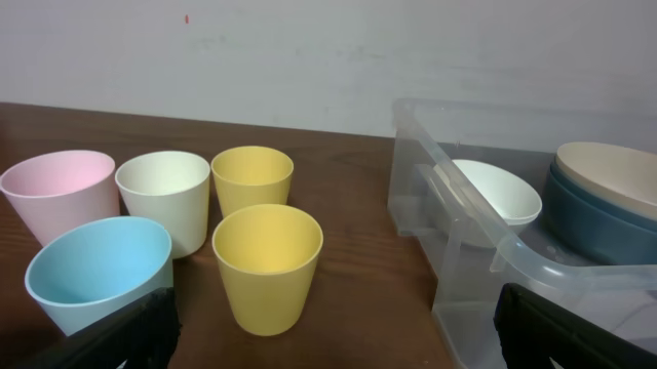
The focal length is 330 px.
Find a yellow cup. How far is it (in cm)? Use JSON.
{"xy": [268, 237], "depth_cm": 27.3}
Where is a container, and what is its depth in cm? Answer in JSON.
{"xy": [507, 136], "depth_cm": 40.1}
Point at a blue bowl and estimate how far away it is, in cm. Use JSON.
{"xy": [603, 231], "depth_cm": 33.8}
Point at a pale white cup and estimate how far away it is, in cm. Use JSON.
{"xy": [162, 178], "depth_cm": 32.5}
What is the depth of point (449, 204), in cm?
24.7
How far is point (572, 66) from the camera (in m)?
0.551
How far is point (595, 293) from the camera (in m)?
0.164
